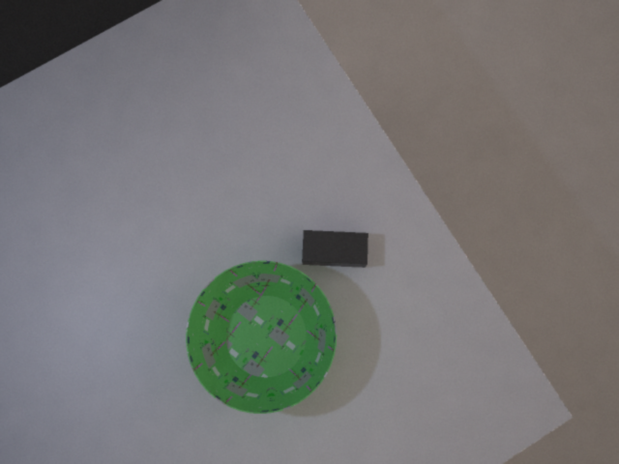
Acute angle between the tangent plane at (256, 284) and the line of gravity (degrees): 29
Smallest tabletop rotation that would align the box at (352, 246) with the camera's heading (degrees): 86
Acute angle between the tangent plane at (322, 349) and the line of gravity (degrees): 25
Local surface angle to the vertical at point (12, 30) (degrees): 0
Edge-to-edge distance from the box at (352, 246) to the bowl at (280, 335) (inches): 1.4
